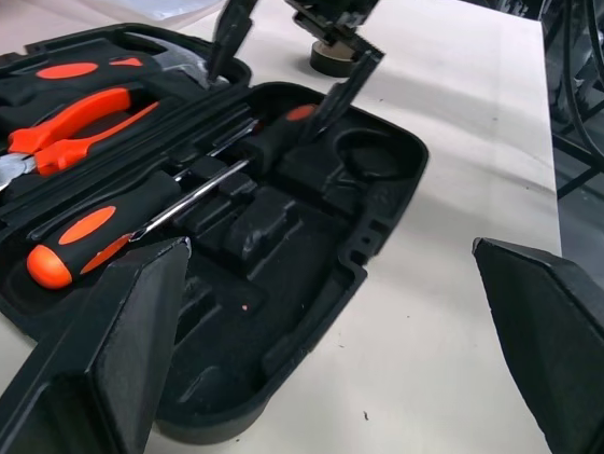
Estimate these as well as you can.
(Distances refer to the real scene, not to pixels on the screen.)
The spot at 522,384 and the spot at 329,439 are 4 inches apart.
From the viewpoint of this photo, the spot at 41,60 is 11 inches away.
The spot at 317,79 lies at roughly 15 inches from the camera.
The camera sees the spot at 379,453 at a depth of 6 inches.
The spot at 522,384 appears at a camera distance of 3 inches.
